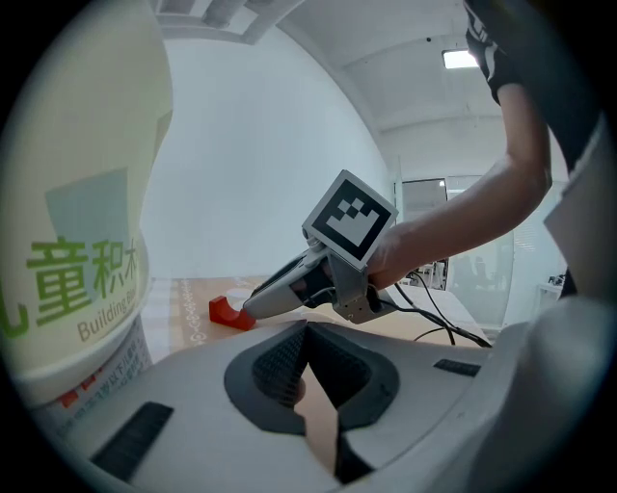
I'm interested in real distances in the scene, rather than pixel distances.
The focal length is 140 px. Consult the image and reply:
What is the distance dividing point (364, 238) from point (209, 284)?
0.374 m

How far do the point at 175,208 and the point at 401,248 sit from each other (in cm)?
49.6

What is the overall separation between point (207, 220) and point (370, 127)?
9.543ft

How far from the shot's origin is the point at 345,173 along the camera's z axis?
0.383 feet

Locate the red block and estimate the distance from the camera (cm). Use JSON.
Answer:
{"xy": [228, 313], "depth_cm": 17.6}

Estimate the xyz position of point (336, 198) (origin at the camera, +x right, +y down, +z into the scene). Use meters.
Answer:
(0.023, -0.040, 0.117)

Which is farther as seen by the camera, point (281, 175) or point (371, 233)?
point (281, 175)

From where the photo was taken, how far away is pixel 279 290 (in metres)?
0.139

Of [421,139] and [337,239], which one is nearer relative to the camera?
[337,239]

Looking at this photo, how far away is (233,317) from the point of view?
172mm

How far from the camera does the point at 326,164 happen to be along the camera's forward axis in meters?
0.803

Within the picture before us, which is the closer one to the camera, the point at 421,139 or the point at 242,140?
the point at 242,140

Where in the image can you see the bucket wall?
(77,241)

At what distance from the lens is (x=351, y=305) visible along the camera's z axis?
150 millimetres

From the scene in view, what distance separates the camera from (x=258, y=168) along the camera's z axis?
486mm

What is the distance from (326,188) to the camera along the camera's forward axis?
0.809m

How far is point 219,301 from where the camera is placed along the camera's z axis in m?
0.174

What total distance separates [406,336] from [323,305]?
0.165 m

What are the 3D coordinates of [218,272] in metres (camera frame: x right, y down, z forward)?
(-0.277, 0.080, 0.400)
